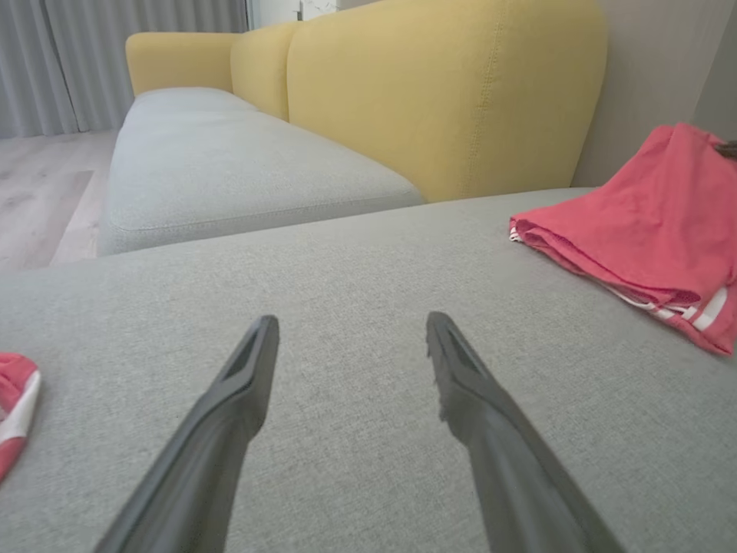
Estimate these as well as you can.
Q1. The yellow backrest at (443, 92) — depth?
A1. 0.696m

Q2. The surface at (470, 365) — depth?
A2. 0.086m

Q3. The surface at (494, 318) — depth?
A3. 0.271m

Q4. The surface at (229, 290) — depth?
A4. 0.287m

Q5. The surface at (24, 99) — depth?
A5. 2.771m

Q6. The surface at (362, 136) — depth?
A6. 0.989m

